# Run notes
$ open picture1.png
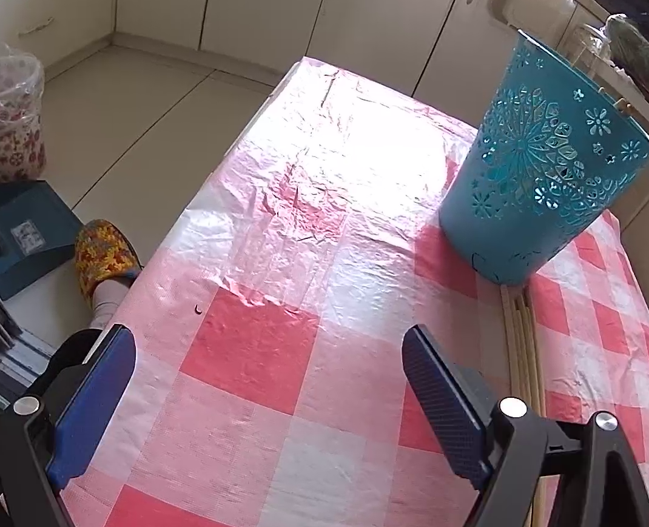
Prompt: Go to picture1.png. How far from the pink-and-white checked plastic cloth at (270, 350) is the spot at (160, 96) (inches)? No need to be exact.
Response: About 43 inches

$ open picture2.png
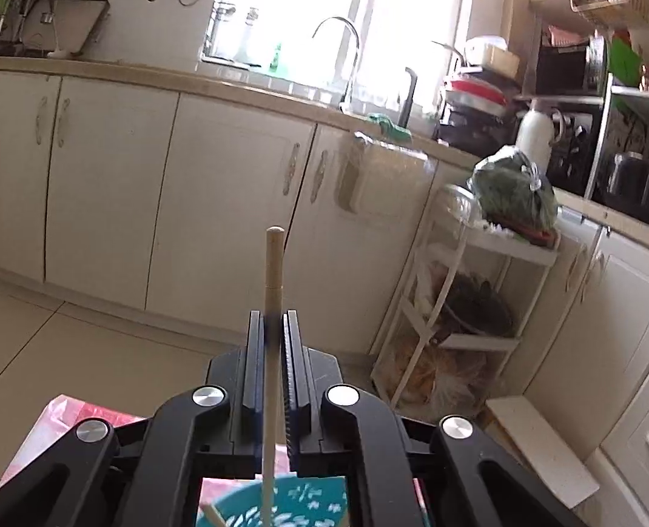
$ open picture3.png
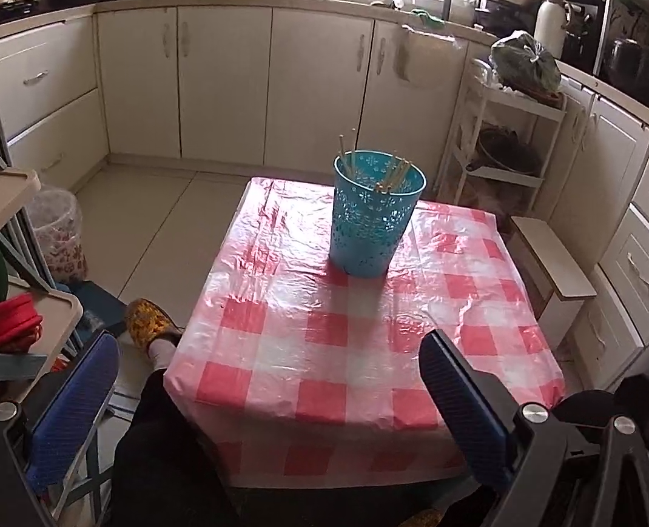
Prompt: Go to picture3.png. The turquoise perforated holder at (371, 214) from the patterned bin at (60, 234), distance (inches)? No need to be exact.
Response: About 33 inches

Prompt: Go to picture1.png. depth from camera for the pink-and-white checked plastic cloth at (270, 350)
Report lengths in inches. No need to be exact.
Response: About 7 inches

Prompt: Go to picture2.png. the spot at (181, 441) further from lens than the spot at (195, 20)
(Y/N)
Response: N

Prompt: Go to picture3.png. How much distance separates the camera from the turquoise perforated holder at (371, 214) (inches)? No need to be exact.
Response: About 20 inches

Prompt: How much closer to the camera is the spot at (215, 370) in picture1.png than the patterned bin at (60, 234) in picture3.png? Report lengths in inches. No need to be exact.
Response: 26 inches

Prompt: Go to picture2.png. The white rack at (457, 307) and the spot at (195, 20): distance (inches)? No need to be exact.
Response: About 56 inches

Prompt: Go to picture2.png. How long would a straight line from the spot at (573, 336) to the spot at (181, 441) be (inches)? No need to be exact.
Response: About 42 inches

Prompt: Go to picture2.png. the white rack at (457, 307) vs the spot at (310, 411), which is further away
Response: The white rack at (457, 307)

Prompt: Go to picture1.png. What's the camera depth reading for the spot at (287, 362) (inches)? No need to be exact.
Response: About 7 inches

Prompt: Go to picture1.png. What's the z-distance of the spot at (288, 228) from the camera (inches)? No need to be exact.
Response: About 9 inches

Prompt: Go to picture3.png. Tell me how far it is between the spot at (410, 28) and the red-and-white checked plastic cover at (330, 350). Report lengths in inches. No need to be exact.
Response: About 43 inches

